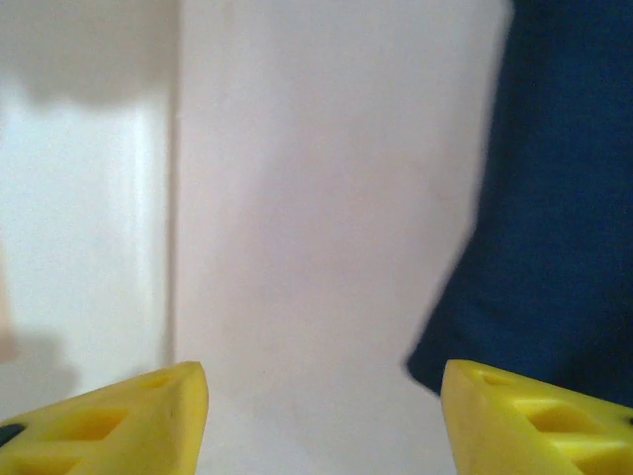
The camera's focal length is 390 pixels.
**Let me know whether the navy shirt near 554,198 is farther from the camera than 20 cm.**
No.

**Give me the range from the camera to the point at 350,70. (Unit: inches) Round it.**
That's 8 in.

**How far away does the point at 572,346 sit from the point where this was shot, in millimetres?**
It's 133 mm away.

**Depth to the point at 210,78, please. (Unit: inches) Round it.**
The camera is 11 in from the point at 210,78.

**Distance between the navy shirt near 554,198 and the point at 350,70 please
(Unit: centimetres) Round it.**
About 11 cm apart.

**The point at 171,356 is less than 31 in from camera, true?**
Yes.

